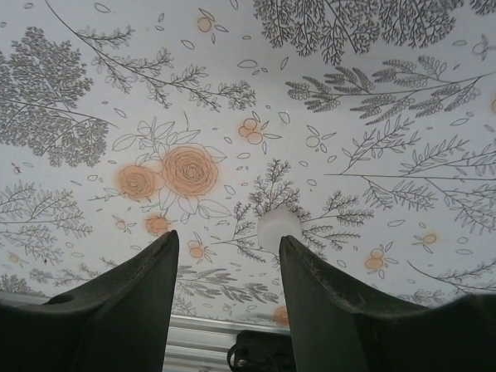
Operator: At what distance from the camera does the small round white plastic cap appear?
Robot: around 229 millimetres
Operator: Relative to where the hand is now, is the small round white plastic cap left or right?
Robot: right
